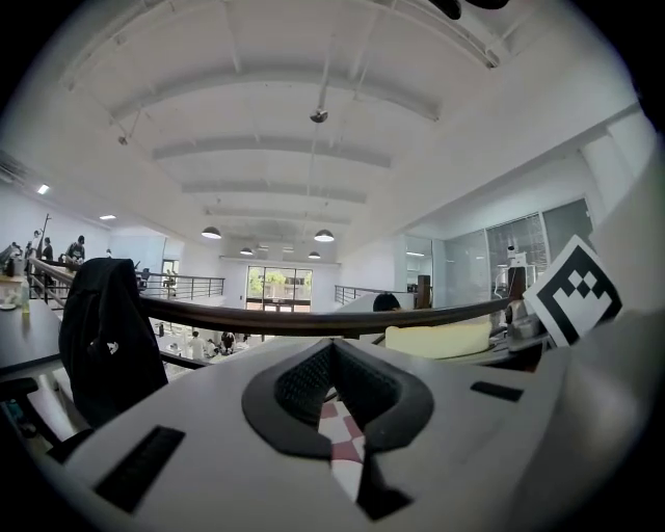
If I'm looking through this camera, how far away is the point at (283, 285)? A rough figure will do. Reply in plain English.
From where the picture was taken, the point at (283, 285) is about 7.7 m away.
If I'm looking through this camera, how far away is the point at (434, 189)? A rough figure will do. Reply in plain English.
From where the picture was taken, the point at (434, 189) is about 2.1 m away.
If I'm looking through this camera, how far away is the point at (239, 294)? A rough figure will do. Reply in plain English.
From where the picture was taken, the point at (239, 294) is about 7.3 m away.
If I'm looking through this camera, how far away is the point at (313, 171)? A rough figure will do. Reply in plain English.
From where the picture was taken, the point at (313, 171) is about 3.6 m away.
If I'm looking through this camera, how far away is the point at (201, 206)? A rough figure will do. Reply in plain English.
From where the picture was taken, the point at (201, 206) is about 4.6 m away.
